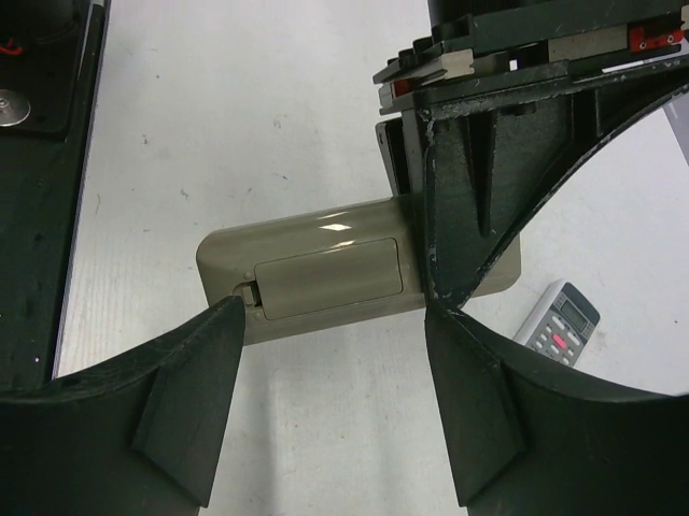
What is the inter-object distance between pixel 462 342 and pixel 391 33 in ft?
1.451

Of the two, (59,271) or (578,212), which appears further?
(578,212)

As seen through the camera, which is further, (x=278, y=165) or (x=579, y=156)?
(x=278, y=165)

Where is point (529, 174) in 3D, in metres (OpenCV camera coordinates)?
(0.067, -0.029, 0.150)

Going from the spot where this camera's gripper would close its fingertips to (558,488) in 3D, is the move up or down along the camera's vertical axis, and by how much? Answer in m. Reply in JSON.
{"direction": "down", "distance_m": 0.017}

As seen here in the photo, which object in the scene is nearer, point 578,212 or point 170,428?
point 170,428

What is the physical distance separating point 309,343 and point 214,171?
0.150 meters

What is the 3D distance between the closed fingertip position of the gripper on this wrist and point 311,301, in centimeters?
1.7

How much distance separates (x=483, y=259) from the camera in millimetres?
161

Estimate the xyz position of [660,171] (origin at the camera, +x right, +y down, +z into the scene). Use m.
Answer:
(0.405, -0.109, 0.534)

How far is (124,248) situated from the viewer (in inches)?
11.14

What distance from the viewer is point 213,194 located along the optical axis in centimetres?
32.0

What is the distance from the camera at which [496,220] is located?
0.155 metres

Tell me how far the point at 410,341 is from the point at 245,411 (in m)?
0.133

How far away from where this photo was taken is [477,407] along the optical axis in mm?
96

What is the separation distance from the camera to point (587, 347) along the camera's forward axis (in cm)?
38.6

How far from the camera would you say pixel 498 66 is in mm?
130

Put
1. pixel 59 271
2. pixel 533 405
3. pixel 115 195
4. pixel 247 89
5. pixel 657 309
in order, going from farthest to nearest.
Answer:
pixel 657 309 > pixel 247 89 > pixel 115 195 > pixel 59 271 > pixel 533 405

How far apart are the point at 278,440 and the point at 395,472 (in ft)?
0.277

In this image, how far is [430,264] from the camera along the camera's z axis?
157mm

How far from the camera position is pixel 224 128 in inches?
13.55

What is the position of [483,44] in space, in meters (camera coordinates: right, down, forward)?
(0.041, -0.061, 0.122)

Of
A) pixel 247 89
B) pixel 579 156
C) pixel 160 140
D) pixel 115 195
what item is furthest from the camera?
pixel 247 89

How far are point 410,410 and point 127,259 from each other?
22.4cm

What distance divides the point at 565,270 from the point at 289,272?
34.9 centimetres

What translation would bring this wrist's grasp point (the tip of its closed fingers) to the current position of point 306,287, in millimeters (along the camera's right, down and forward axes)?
(-11, -7, 12)

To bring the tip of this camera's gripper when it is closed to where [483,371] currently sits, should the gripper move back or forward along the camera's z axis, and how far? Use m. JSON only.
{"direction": "back", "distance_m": 0.058}
